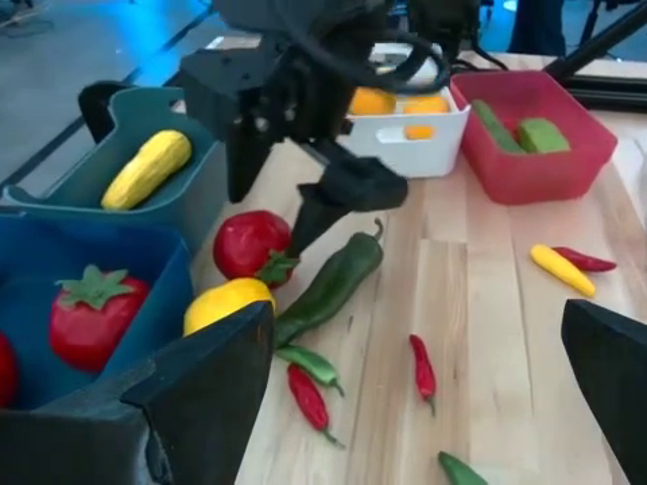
what's the forward distance to the dark green pepper at (352,263) from the fingertips along the approach axis
Round it. Don't use digits. Answer: nine inches
Tool tip moves 5 inches along its heading. Still short of the red pepper at (426,384) afterwards? Write 1 for yes and 0 for no. Answer: 1
How do I get my jaws over to the red chili at (303,390)? Need all three directions. Round it. Don't use digits. Answer: left: two inches, down: five inches, forward: six inches
In the camera's picture, would you move the gripper up or down to point at the red pepper at (426,384)? Answer: down
